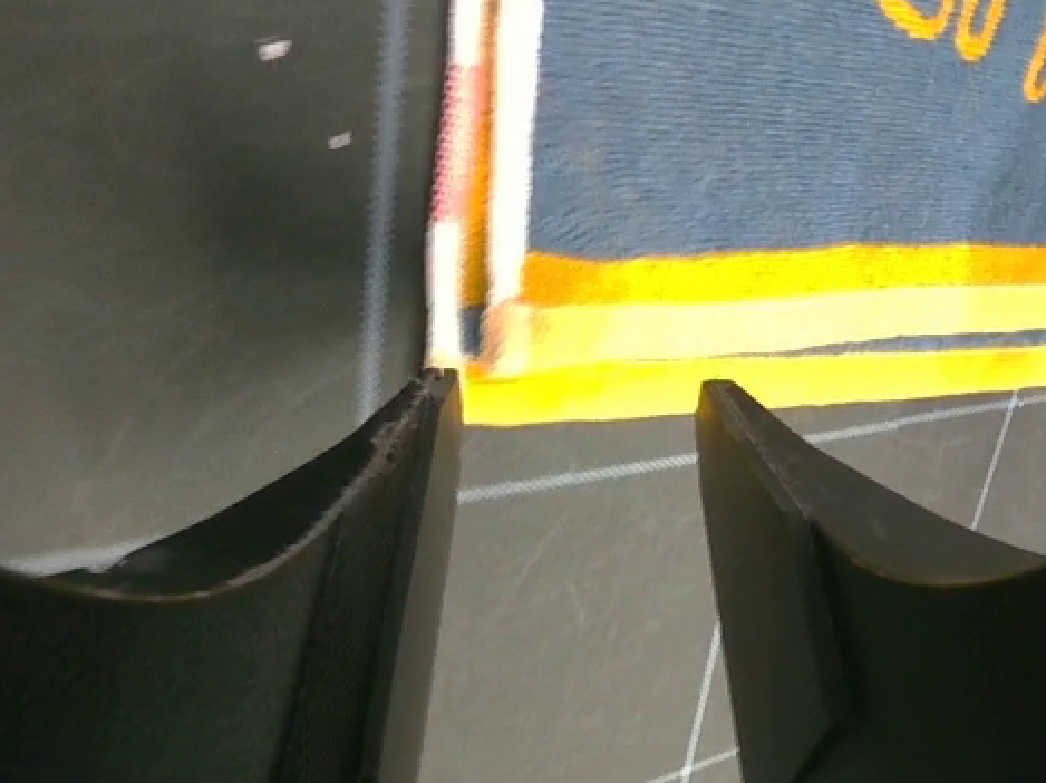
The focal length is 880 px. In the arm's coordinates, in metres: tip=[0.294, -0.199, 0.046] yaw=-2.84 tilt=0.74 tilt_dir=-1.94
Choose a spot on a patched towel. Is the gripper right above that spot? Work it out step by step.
Patched towel: pixel (850, 52)
Spot straight below the gripper: (517, 353)
Error right in the image ≈ 0.080 m
Error up in the image ≈ 0.055 m
Image right, in the arm's axes = (cos(yaw), sin(yaw)) = (cos(-2.84), sin(-2.84)) = (-0.955, -0.297)
Image up, in the arm's axes = (-sin(yaw), cos(yaw)) = (0.297, -0.955)
Move = error right × image right + error up × image up = 0.080 × (-0.955, -0.297) + 0.055 × (0.297, -0.955) = (-0.060, -0.076) m
Target = tip + move = (0.294, -0.199) + (-0.060, -0.076) = (0.234, -0.275) m
Length of the move = √((-0.060)² + (-0.076)²) = 0.097 m
Lined up (within 0.02 m)? 0.097 ≥ 0.02, so no
